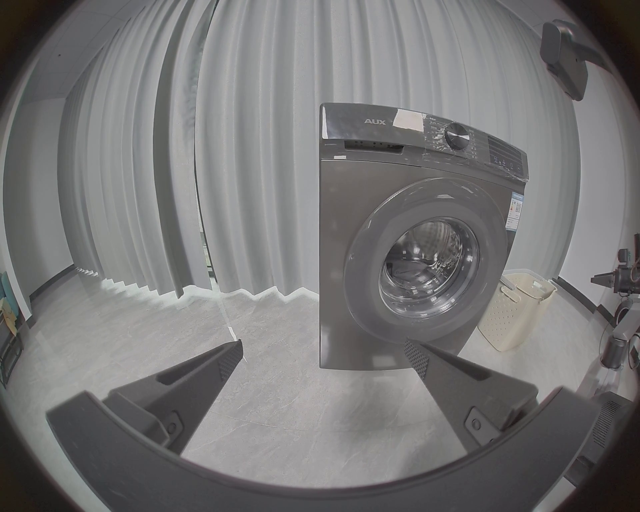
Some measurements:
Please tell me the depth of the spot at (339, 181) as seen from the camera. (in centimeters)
33.9
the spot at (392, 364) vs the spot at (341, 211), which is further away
spot at (392, 364)
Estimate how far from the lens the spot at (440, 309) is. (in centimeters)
45.8
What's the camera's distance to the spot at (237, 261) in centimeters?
101.1
